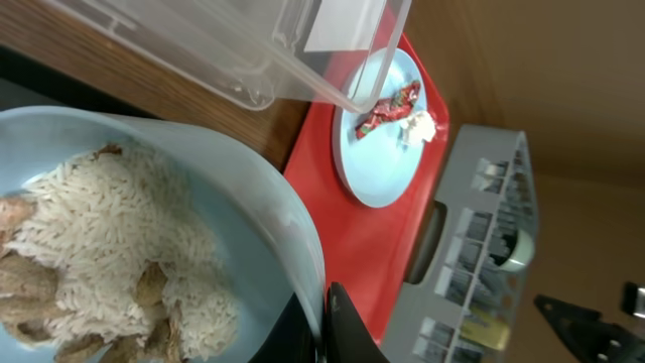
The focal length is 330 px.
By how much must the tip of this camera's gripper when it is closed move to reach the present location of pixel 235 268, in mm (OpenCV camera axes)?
(-30, -3, 20)

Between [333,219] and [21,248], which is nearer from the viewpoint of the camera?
[21,248]

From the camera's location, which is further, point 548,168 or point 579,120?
point 548,168

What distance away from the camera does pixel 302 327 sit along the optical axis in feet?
0.218

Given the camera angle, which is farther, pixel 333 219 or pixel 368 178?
pixel 368 178

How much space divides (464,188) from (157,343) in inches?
20.89

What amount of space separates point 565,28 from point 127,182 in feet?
2.134

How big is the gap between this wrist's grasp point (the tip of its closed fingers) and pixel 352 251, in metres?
0.319

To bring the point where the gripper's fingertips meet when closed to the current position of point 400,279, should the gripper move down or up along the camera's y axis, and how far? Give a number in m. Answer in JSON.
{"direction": "down", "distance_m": 0.113}

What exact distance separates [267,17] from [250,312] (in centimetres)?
23.0

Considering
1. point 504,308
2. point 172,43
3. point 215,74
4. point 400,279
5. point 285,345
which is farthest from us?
point 504,308

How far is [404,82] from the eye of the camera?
0.406m

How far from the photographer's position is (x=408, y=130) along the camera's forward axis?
41.9 cm

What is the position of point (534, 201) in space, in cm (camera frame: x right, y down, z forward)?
(53.0, 4.7, 81.3)

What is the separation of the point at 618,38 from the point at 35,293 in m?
0.718

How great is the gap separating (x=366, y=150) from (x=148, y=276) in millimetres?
303

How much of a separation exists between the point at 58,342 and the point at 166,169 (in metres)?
0.068

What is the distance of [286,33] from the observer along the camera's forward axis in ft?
0.893

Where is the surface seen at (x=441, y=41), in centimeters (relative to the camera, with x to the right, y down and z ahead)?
(18.1, -21.5, 49.7)

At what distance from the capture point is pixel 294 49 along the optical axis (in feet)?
0.868

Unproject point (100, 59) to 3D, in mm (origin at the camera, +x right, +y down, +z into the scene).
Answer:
(-127, -70, 185)

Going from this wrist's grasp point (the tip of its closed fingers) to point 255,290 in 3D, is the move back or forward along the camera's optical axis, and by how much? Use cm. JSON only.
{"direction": "forward", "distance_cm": 1.9}

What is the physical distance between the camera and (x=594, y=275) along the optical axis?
2.950 ft

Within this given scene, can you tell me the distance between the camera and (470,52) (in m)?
0.583

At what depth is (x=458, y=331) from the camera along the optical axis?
1.530 feet

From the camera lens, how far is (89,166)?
10.3cm

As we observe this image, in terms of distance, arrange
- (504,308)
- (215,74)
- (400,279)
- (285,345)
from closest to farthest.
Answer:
(285,345)
(215,74)
(400,279)
(504,308)
